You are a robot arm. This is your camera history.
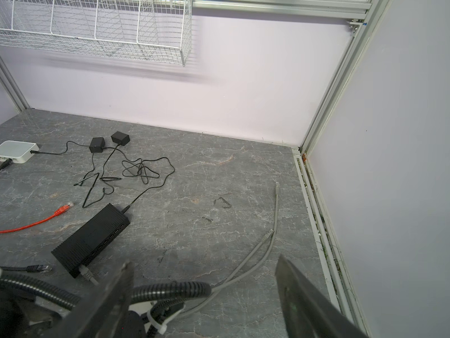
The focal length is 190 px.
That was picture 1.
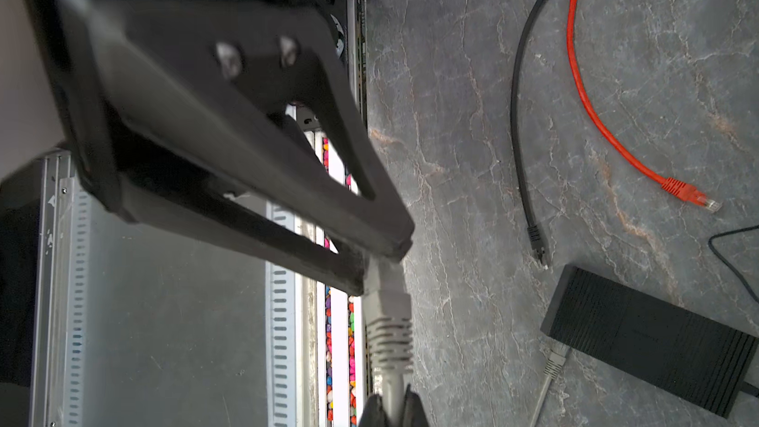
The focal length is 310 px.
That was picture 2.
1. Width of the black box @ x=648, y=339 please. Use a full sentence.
The width across the black box @ x=648, y=339 works out to 0.064 meters.
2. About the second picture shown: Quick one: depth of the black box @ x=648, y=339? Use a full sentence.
In camera coordinates, the black box @ x=648, y=339 has a depth of 0.262 meters.
